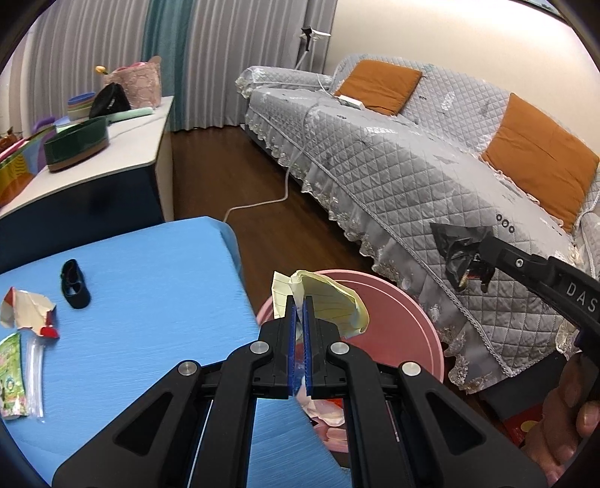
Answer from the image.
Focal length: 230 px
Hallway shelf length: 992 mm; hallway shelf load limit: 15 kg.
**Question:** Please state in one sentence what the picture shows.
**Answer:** The picture shows a black gripper holding a crumpled pale yellow item above a pink bin in a living room.

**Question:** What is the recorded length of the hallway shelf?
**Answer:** 992 mm

**Question:** For this image, is the long grey quilted sofa at pixel (394,158) less than 1 m away from the camera?
**Answer:** Yes

**Question:** distance camera the spot at (248,164)
Measure in meters.
**Answer:** 1.266 m

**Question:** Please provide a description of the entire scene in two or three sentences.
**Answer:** A black gripper holds a crumpled pale yellow item over a round pink bin, beside a blue-covered surface bearing a few small items. A grey sofa with orange cushions stands on the right, and a white-topped cabinet holding assorted objects stands on the left. Grey and teal curtains hang at the back of the room above a dark wooden floor.

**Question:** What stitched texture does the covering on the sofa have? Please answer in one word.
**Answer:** Quilted

